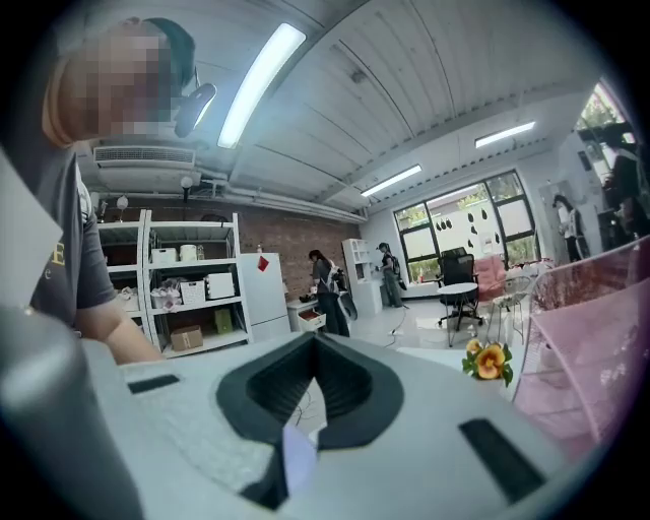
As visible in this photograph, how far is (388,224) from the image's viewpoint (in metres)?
4.277

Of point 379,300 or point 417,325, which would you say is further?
point 379,300

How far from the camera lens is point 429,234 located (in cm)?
367.3

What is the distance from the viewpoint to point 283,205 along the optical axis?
9.199 ft

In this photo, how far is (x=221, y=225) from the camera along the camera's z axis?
158.5cm

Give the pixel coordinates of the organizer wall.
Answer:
(598, 335)

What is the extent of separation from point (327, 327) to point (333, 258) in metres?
1.922

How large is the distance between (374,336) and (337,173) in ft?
9.751

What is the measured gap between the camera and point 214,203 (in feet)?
7.120

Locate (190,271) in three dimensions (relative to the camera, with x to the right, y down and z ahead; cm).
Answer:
(-168.9, 16.0, 167.1)

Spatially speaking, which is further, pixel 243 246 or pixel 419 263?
pixel 419 263

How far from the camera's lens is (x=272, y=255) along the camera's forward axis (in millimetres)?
2033

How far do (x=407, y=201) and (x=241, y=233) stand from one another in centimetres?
435.9

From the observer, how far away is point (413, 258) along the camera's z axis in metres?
4.012

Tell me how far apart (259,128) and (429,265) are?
15.483 feet

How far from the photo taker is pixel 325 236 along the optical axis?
3822 millimetres

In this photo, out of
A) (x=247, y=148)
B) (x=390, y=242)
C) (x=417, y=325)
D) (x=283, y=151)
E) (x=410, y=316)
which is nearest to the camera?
(x=247, y=148)

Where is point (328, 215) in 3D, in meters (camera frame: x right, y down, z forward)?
(0.238, -1.099, 3.763)
